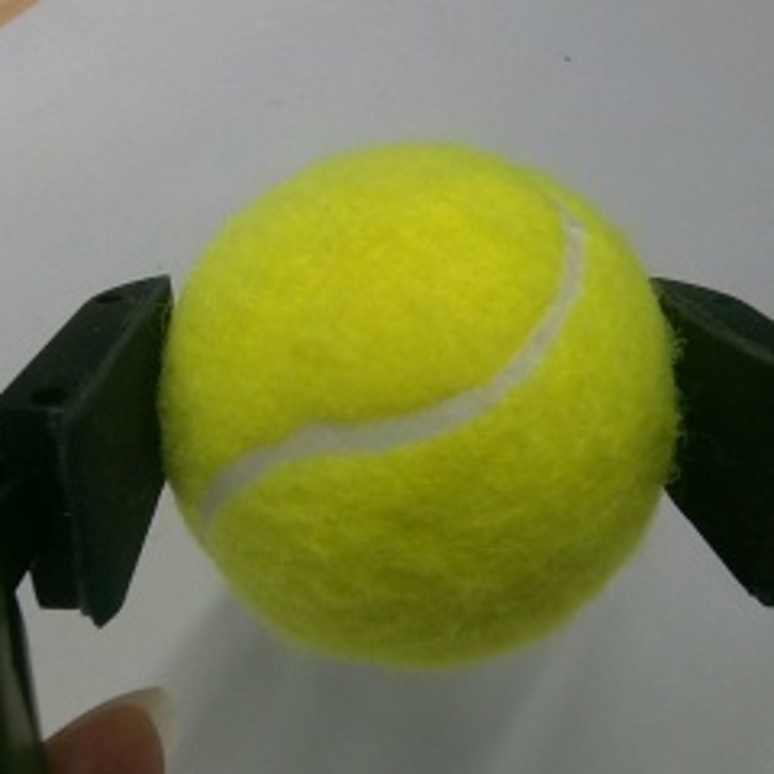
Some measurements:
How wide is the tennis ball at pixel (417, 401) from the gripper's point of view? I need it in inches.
Approximately 2.6 inches
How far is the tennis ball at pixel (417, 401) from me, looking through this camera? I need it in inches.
Approximately 3.0 inches
